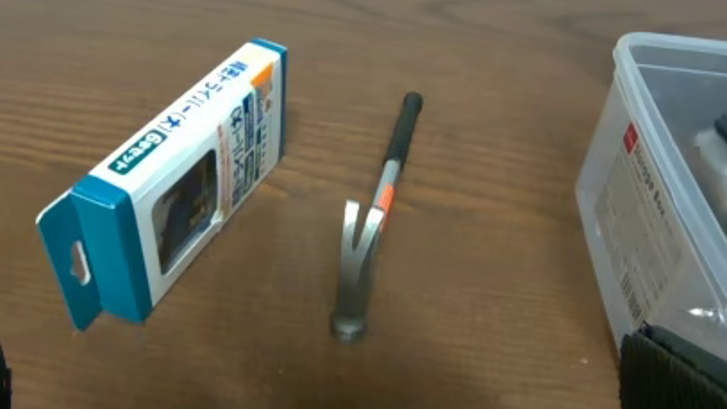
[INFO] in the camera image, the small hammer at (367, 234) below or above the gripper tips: above
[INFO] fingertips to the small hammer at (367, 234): 0.14 metres
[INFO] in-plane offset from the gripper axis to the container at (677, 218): 0.12 metres right and 0.04 metres down
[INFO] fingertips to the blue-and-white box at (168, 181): 0.16 metres
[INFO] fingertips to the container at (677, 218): 0.17 metres
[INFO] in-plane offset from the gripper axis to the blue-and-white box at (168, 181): 0.07 metres left and 0.04 metres down
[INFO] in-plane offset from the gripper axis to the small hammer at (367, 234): 0.01 metres right and 0.06 metres down
